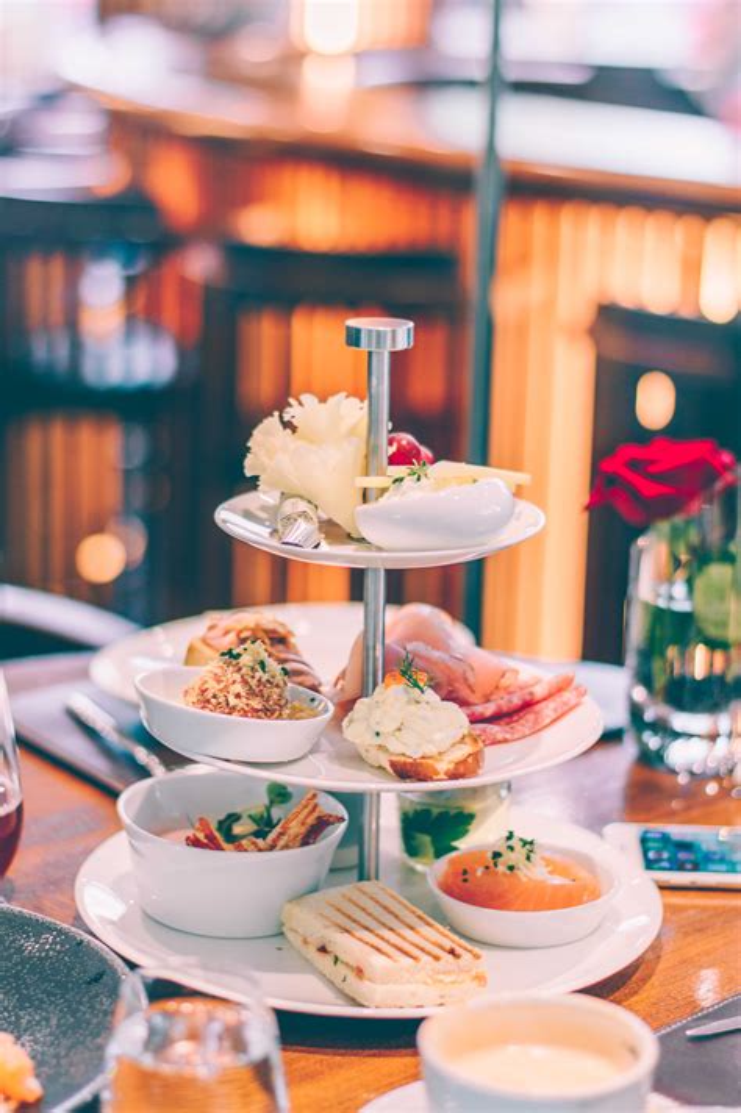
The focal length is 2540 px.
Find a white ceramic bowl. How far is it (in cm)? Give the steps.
Pixel: (216, 871)
Edge pixels: (119, 816), (315, 890)
Size in pixels = √((315 - 119)² + (890 - 816)²) = 210 px
Real size ≈ 9.9 cm
Depth = focal length × real size / size in pixels = 2540 × 9.9 / 210 = 119.7 cm
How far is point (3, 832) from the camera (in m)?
1.22
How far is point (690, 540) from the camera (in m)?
1.49
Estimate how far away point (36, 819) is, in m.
1.38
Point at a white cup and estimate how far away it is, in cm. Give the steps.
Pixel: (540, 1032)
Edge pixels: (421, 1054), (655, 1054)
Size in pixels = 655 - 421 = 234 px
Real size ≈ 8.9 cm
Depth = focal length × real size / size in pixels = 2540 × 8.9 / 234 = 96.6 cm
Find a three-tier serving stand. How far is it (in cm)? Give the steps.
Pixel: (363, 777)
Edge pixels: (363, 1016), (391, 322)
Size in pixels = √((391 - 363)² + (1016 - 322)²) = 695 px
Real size ≈ 32.6 cm
Depth = focal length × real size / size in pixels = 2540 × 32.6 / 695 = 119.1 cm
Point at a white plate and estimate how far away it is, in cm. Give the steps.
Pixel: (310, 985)
Edge pixels: (94, 934), (657, 929)
Size in pixels = √((657 - 94)² + (934 - 929)²) = 563 px
Real size ≈ 26.6 cm
Depth = focal length × real size / size in pixels = 2540 × 26.6 / 563 = 120.0 cm
